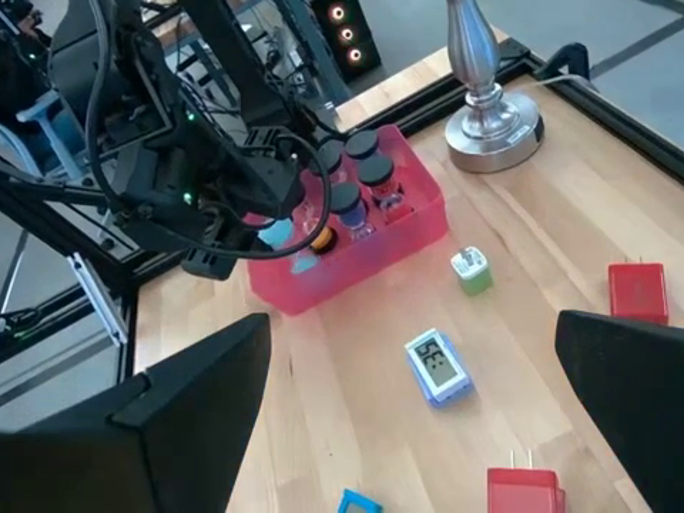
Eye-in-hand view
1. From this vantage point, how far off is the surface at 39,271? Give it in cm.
274.4
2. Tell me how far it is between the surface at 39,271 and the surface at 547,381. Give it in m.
3.009
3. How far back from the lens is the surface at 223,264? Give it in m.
0.446
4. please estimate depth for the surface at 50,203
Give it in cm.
68.3
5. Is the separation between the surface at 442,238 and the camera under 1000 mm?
yes
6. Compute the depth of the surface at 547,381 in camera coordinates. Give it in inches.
16.2
